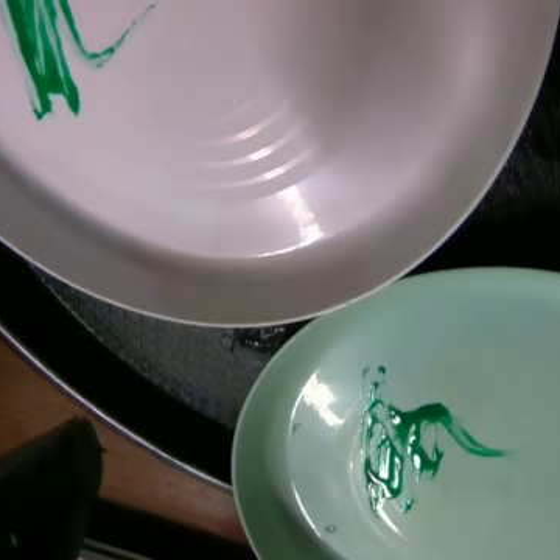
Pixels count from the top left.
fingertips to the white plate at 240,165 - left 32 mm, up 37 mm, forward 87 mm
